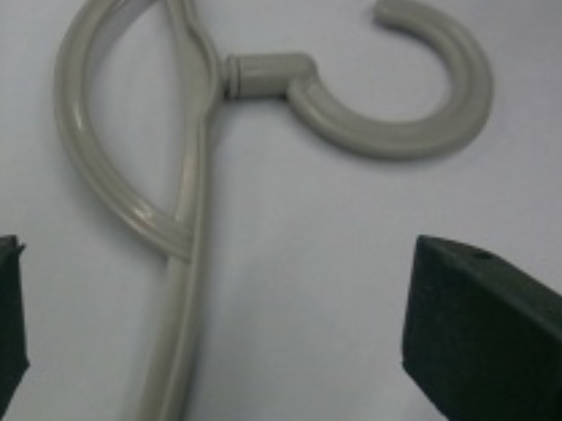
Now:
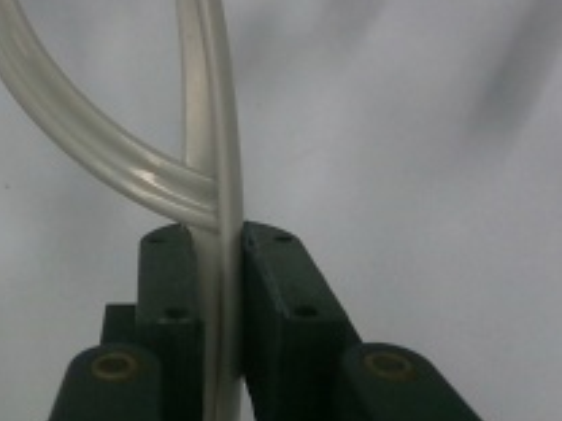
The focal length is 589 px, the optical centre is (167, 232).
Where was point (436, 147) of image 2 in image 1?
[353, 170]
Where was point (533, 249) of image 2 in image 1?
hidden
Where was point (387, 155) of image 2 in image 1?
[310, 173]
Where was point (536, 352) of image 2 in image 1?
hidden
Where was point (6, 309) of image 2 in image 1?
out of view
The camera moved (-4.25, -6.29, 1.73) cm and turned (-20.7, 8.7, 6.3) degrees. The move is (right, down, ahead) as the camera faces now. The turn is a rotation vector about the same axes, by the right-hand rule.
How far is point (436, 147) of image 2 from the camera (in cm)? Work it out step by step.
In image 1: (353, 170)
Lens distortion: small
Corrected for the turn = (353, 170) rotated by (20.7, -8.7, -6.3) degrees = (253, -75)
Shift in y = -75 - 147 = -222 px
Pixels from centre = -75 - 232 = -307 px
Depth = (focal length * move down - pixels from centre * move ahead) / shift = (589 * (-6.29) - (-307) * 1.73) / (-222) = (-3704.81 - (-531.11)) / (-222) = -3173.7 / (-222) = 14.3 cm
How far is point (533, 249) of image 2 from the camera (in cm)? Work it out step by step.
In image 1: hidden, so can't triangulate
Estimated depth ~ 14.2 cm
